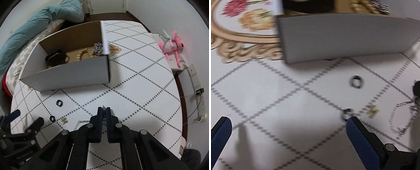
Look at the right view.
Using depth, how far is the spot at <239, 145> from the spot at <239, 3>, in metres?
0.203m

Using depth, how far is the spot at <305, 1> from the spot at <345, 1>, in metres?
0.077m

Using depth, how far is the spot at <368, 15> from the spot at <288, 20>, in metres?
0.060m

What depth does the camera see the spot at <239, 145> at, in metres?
0.114m

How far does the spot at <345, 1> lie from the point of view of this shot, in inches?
7.3in

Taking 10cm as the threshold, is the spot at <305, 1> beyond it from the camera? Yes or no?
yes

